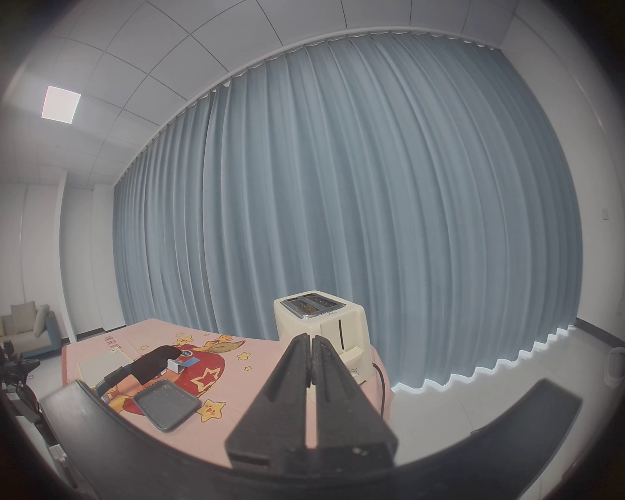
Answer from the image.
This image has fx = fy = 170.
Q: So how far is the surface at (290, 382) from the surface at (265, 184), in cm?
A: 112.3
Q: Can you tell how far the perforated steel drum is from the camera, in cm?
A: No perforated steel drum in view
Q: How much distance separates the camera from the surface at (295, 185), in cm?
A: 99.2
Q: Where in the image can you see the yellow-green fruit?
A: Not visible
